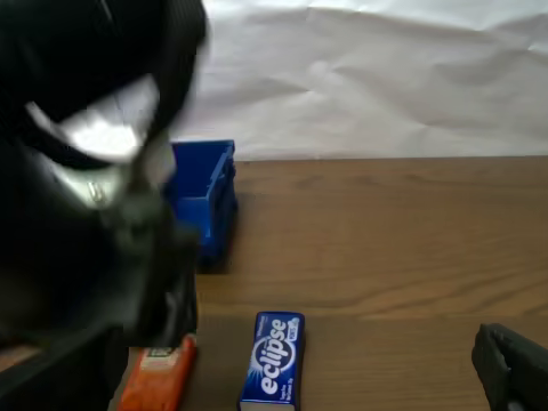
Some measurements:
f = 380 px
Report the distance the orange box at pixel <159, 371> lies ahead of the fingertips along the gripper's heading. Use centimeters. 10.0 cm.
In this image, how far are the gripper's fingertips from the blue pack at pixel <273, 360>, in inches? 7.2 in.
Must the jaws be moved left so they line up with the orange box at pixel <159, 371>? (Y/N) Y.
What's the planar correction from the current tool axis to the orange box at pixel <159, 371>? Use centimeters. Left by 10.3 cm, down by 15.0 cm.
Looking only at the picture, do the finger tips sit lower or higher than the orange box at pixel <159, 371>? Higher.
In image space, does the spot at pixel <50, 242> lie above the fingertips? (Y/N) Y.
